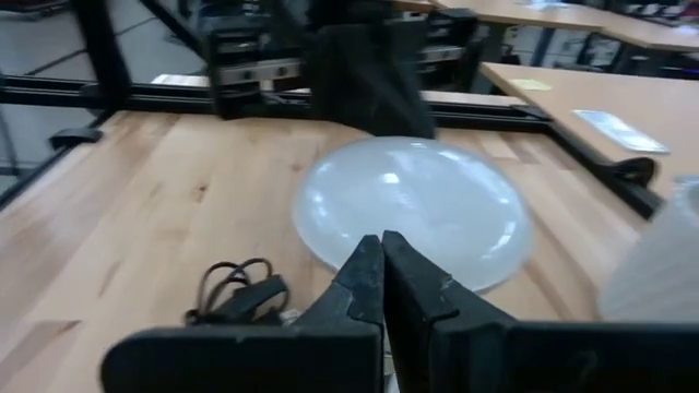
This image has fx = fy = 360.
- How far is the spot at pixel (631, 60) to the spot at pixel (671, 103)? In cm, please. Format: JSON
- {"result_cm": 226.4}
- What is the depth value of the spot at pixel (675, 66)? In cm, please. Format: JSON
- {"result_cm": 228.3}
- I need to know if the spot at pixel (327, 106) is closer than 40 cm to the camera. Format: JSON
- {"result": true}
